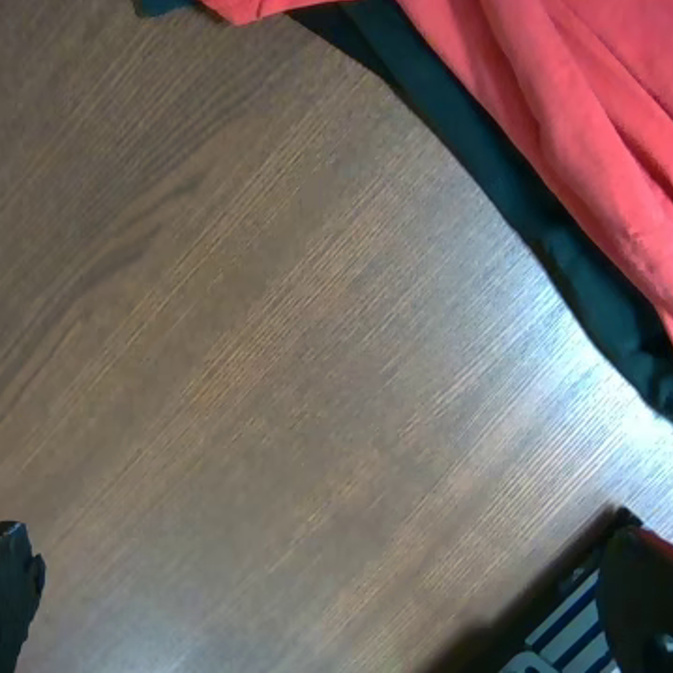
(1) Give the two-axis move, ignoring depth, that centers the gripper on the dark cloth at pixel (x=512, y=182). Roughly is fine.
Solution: 10 cm right, 1 cm up
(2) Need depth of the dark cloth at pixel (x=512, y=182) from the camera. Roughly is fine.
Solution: around 33 cm
